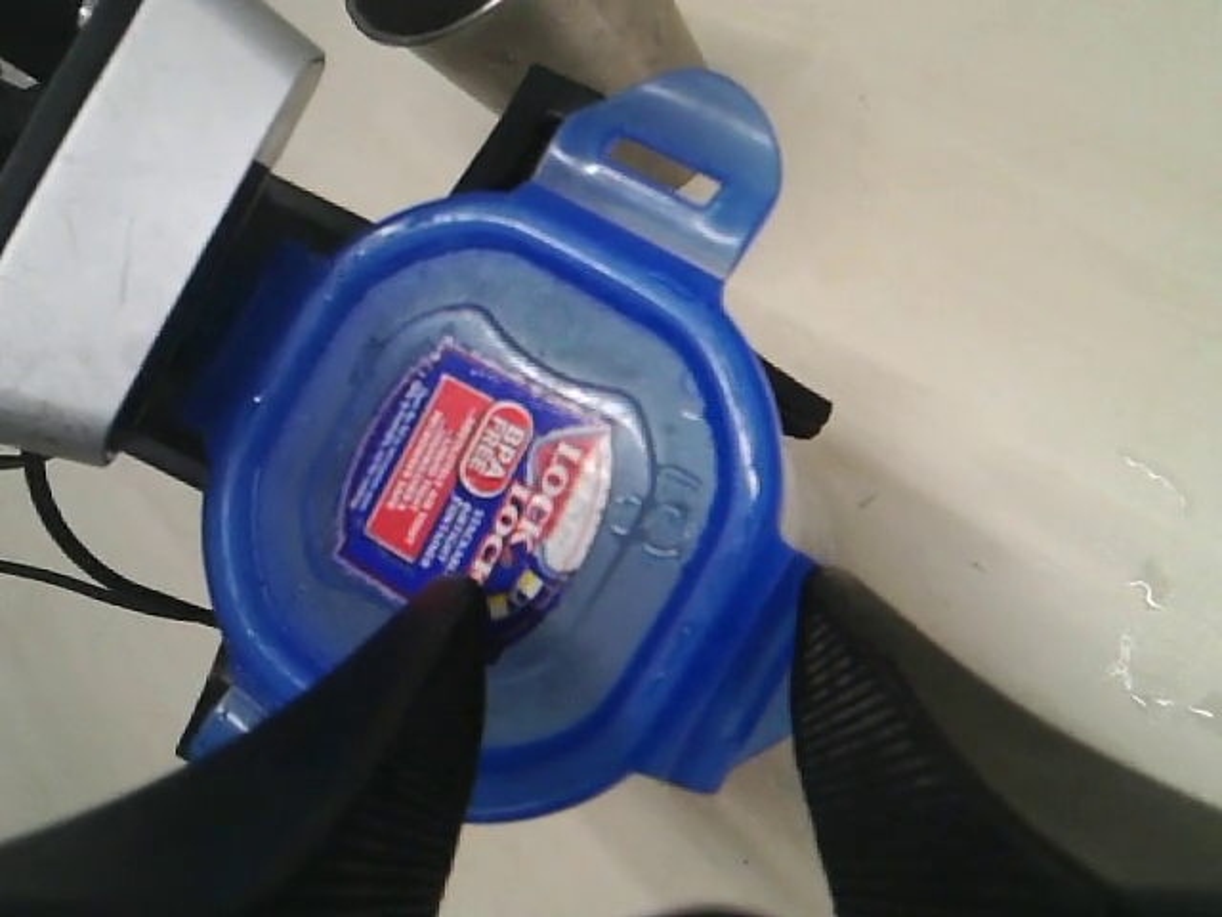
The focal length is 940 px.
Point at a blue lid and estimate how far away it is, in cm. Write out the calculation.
Location: (516, 396)
Endpoints: (486, 196), (511, 816)
Apparent span = sqrt((511 - 486)^2 + (816 - 196)^2) = 621 px
Actual span: about 8.5 cm
Distance from the camera = focal length * actual span / apparent span = 940 * 8.5 / 621 = 12.9 cm
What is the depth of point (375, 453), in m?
0.138
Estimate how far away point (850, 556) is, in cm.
28.2
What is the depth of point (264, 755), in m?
0.073
